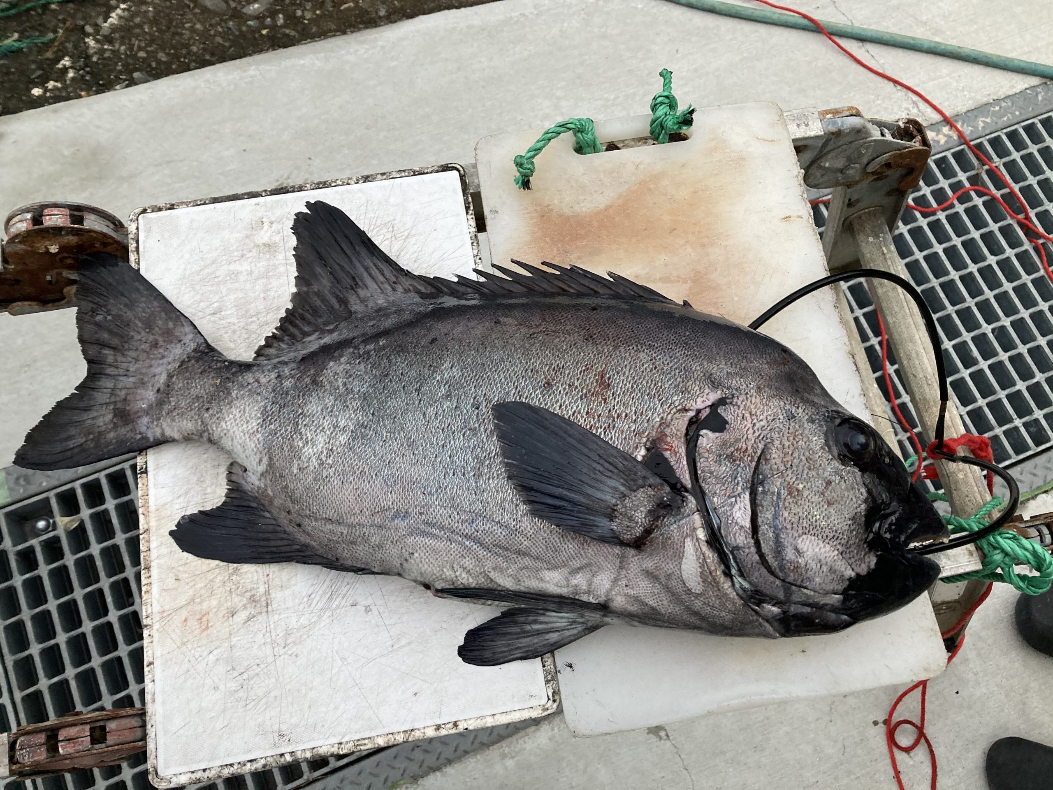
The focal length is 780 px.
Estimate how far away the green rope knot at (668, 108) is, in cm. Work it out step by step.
Endpoints: (664, 68), (664, 143)
Real size ≈ 6.0 cm
Apparent size = 143 - 68 = 75 px
Depth = focal length · real size / apparent size = 780 · 6.0 / 75 = 62.4 cm
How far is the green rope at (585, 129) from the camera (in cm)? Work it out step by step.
Endpoints: (513, 181), (676, 99)
Real size ≈ 14.6 cm
Apparent size = √((676 - 513)² + (181 - 99)²) = 182 px
Depth = focal length · real size / apparent size = 780 · 14.6 / 182 = 62.6 cm
